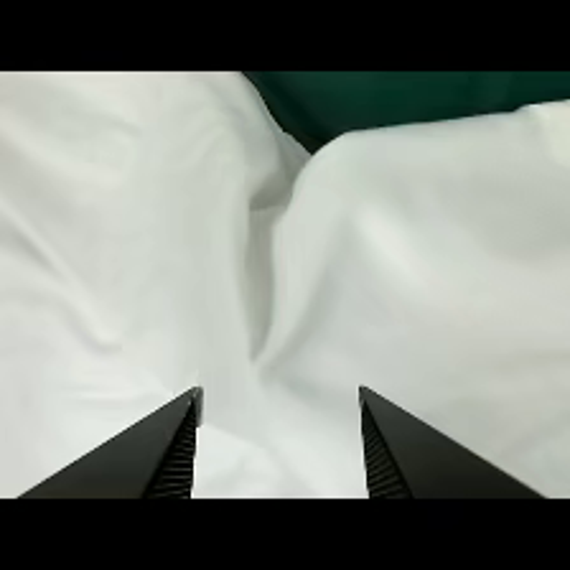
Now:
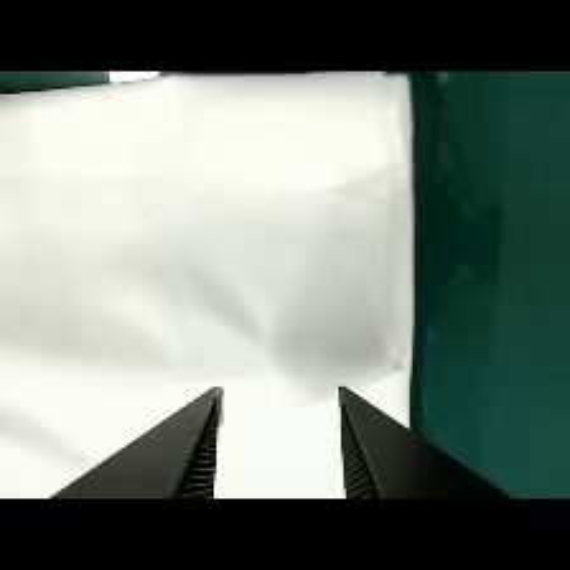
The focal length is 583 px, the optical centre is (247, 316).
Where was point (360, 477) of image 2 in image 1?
on the gripper
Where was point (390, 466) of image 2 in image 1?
on the gripper
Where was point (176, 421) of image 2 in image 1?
on the gripper
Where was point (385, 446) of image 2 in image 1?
on the gripper
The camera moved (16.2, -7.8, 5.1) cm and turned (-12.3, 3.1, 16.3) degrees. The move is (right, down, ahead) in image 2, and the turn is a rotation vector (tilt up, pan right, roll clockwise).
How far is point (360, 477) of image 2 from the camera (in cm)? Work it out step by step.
Match in image 1: it moves with the camera, so can't triangulate
Estimated depth ≈ 15.1 cm
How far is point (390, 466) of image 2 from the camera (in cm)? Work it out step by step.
Match in image 1: it moves with the camera, so can't triangulate
Estimated depth ≈ 12.8 cm
